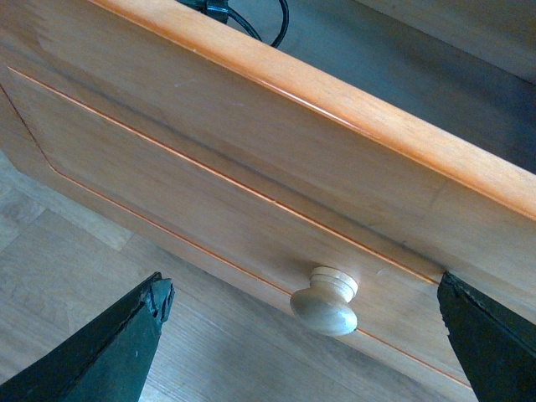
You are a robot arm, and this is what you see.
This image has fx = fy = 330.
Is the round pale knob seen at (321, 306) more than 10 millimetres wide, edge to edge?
Yes.
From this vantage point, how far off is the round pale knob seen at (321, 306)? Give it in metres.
0.110
